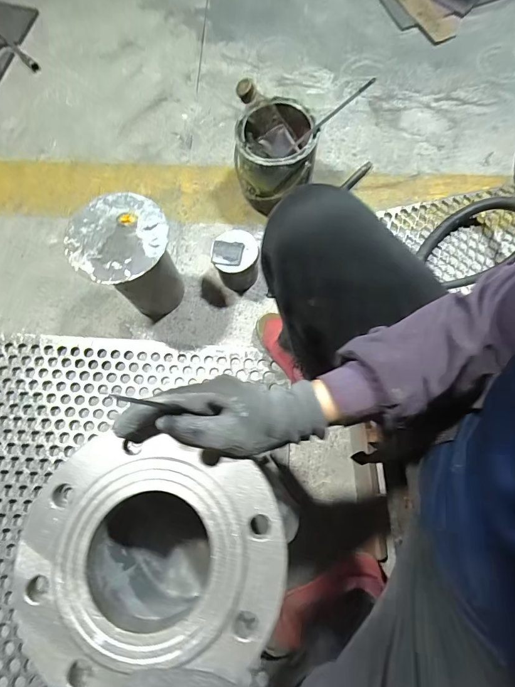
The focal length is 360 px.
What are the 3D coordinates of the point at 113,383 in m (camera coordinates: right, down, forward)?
(-0.277, 0.077, 0.695)

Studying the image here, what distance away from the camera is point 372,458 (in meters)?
0.44

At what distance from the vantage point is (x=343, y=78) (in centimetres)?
80.4

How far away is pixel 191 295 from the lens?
74.2 cm

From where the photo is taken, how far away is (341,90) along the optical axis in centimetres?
81.4

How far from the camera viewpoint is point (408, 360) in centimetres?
29.7

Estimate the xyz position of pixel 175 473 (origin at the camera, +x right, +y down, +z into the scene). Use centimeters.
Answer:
(-6.9, 11.0, 30.4)

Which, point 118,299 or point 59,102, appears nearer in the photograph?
point 118,299

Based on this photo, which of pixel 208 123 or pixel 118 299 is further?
pixel 208 123

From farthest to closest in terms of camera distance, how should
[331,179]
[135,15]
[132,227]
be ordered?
1. [135,15]
2. [331,179]
3. [132,227]

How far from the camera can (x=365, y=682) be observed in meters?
0.32

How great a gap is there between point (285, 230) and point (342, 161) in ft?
1.90

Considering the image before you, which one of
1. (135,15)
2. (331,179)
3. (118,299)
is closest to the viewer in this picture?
(118,299)

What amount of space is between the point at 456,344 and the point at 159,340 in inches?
21.98

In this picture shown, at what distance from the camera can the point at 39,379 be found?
2.296ft

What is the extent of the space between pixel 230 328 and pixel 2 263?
20.11 inches

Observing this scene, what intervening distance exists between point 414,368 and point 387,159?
0.67m

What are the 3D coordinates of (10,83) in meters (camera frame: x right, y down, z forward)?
(-0.603, -0.639, 0.887)

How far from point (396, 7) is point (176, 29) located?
52.5 cm

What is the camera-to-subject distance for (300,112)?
0.66 meters

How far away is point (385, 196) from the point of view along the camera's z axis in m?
0.77

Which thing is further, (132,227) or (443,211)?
(443,211)

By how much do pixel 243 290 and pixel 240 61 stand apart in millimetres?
567
